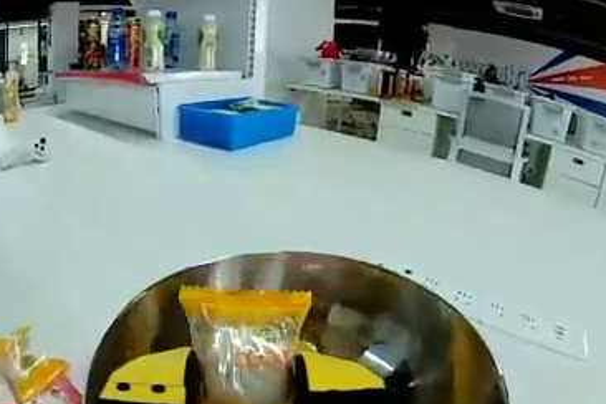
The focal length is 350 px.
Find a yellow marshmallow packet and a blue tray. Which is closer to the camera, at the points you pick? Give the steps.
Yellow marshmallow packet: at (244, 340), depth ≈ 10.5 cm
Blue tray: at (234, 121), depth ≈ 76.9 cm
Comparison: 10.5 < 76.9
Closer to the camera: yellow marshmallow packet
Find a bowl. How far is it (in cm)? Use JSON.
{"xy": [437, 350], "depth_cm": 15.8}
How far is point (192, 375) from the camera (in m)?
0.094
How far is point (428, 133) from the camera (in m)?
2.014
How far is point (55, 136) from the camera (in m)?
0.892
